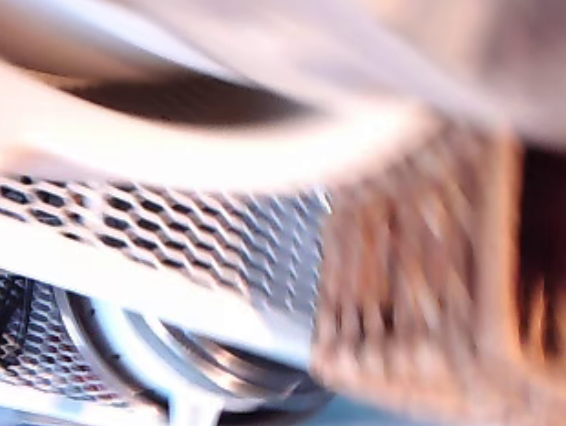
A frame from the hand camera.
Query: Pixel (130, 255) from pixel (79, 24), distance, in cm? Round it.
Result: approximately 12 cm
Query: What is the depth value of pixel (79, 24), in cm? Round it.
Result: approximately 21 cm
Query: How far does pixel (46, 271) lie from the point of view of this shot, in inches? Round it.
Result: approximately 12 in
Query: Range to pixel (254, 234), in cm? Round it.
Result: approximately 34 cm
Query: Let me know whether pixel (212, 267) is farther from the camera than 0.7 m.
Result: no
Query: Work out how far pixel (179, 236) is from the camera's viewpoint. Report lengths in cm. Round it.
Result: approximately 32 cm
